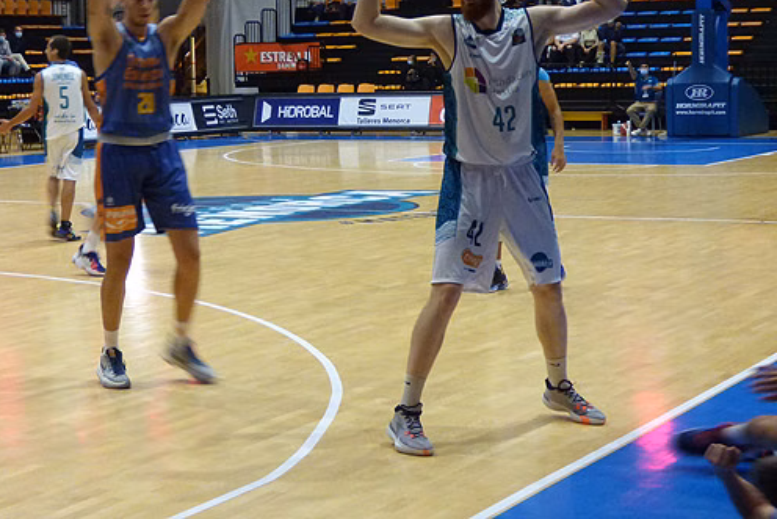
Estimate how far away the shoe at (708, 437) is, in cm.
708.0
